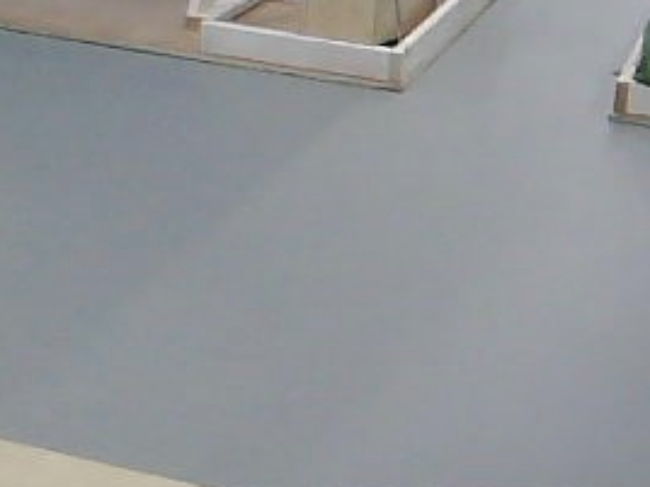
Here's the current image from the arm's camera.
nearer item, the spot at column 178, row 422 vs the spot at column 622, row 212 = spot at column 178, row 422
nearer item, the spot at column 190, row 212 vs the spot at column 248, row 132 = spot at column 190, row 212
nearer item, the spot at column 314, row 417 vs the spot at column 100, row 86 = spot at column 314, row 417
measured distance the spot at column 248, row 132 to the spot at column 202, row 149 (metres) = 0.13
